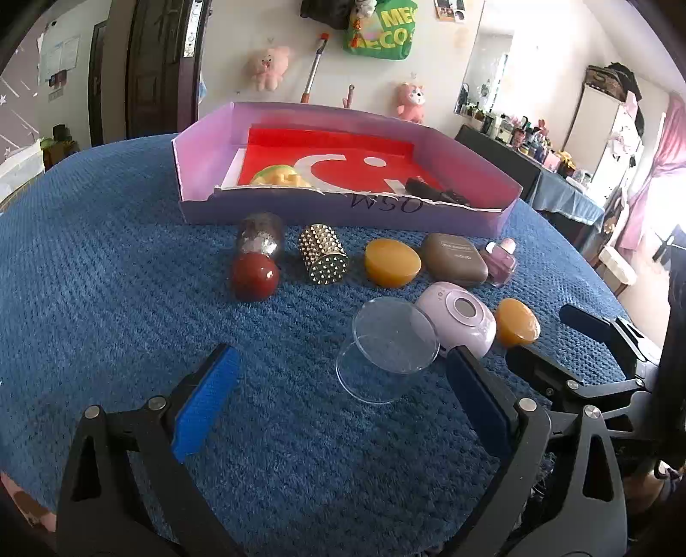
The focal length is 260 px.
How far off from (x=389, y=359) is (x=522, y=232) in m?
0.322

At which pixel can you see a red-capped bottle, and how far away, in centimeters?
(256,262), 13.3 centimeters

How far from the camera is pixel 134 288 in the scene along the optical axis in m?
0.126

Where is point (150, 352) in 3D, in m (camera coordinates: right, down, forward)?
(-0.094, 0.039, 0.102)

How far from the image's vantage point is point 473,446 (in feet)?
0.313

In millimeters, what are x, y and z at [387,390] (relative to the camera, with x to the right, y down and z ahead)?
(22, 54, 114)

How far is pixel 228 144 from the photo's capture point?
31.4cm

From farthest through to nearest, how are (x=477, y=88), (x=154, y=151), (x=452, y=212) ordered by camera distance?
(x=477, y=88), (x=154, y=151), (x=452, y=212)

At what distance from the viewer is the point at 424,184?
0.276m

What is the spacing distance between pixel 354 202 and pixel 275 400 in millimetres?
139

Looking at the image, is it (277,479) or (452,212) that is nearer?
(277,479)

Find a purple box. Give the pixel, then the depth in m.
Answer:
[343, 214], 0.196 m

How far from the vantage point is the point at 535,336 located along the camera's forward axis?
13.5 centimetres

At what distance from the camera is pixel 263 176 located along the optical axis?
0.176 m

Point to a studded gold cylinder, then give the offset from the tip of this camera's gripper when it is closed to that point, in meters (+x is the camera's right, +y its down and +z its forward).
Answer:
(324, 254), offset (-0.009, -0.046, 0.019)

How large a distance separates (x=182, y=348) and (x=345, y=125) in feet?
1.163

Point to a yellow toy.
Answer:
[279, 177]

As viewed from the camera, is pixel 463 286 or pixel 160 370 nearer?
pixel 160 370

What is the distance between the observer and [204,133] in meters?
0.201

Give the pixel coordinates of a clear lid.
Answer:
(388, 341)

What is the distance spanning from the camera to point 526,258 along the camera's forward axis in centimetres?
24.4
